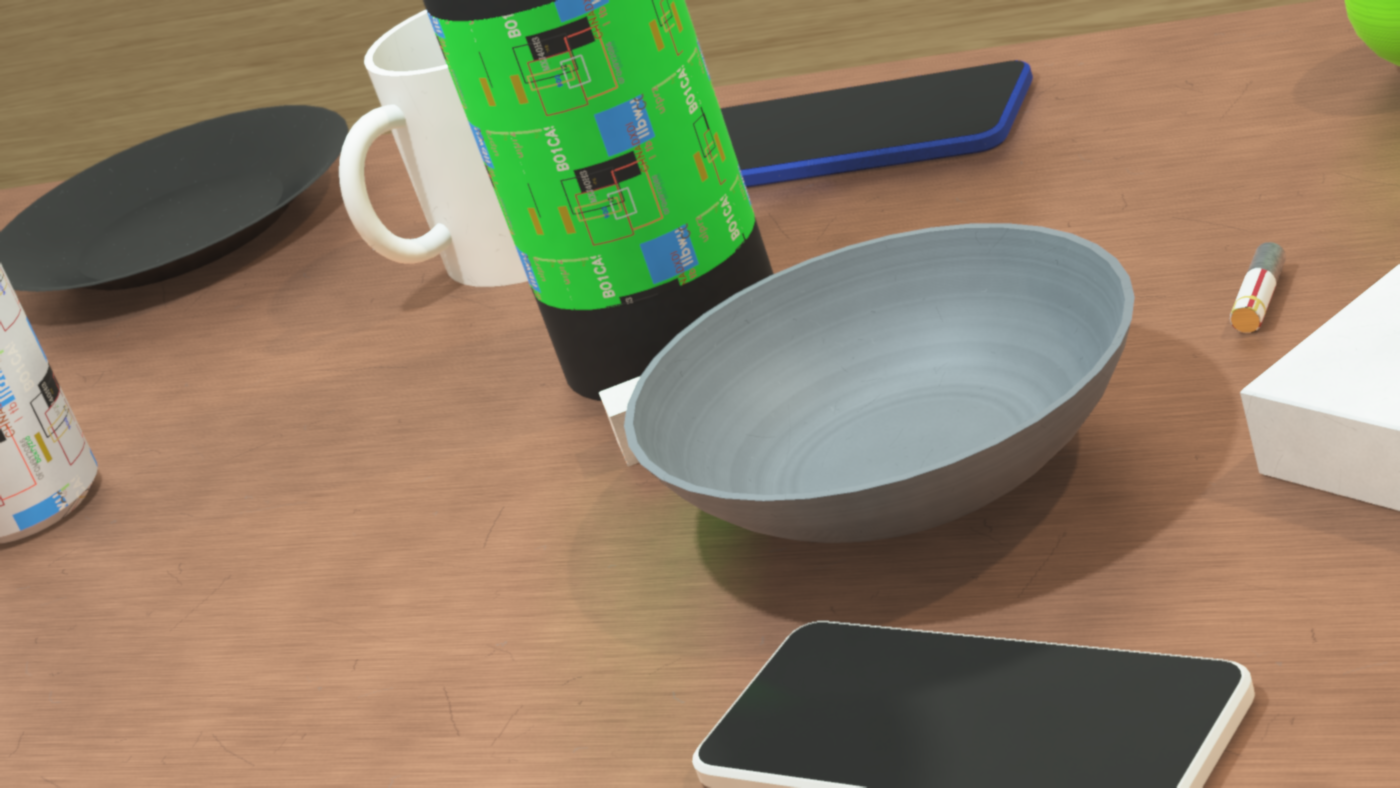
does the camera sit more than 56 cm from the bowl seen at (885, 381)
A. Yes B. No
A
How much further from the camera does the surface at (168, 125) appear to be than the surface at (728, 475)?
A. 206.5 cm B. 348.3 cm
B
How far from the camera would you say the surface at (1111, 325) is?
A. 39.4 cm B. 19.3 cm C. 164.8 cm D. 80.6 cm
D
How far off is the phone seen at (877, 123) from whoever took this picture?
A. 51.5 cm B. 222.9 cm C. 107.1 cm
C
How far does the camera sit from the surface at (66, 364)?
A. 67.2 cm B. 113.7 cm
B
